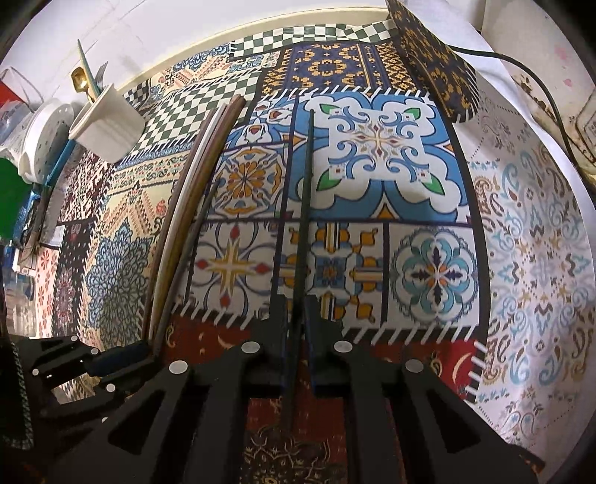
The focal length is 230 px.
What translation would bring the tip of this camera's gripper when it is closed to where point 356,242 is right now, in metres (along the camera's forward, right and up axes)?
(0.007, 0.038, 0.039)

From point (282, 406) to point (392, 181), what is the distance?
0.16 m

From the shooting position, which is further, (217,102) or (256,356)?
(217,102)

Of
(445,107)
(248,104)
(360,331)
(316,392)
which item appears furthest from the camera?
(248,104)

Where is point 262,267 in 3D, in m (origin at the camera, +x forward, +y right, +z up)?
(0.146, -0.019, -0.014)

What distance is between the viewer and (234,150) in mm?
181

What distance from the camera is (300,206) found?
15.2cm

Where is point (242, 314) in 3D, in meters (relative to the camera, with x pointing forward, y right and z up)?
(0.141, -0.032, -0.044)

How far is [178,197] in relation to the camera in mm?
179

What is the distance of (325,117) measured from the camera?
0.551 ft

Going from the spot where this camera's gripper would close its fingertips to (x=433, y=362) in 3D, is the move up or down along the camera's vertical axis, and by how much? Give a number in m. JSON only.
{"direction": "down", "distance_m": 0.032}

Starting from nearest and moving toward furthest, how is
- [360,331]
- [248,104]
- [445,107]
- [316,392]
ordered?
[316,392] < [360,331] < [445,107] < [248,104]

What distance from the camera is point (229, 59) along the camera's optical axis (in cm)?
24.2

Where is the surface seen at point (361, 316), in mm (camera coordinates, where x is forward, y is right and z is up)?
(123, 40, -40)

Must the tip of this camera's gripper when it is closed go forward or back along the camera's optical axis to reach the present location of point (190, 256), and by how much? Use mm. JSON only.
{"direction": "forward", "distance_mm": 33}

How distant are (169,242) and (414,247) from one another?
178mm

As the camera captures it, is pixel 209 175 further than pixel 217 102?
No

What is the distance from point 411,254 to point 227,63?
0.34 metres

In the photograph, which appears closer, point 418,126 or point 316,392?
point 316,392

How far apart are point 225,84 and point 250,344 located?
28.0 cm

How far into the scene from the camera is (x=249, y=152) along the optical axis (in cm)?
17.4

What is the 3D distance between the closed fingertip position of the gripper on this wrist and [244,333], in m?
0.04

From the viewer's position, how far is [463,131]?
136 mm

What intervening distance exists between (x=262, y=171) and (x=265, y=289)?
0.289ft

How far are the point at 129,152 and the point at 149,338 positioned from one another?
246 mm

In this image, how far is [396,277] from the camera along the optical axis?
12.4cm

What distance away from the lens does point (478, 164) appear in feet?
0.41
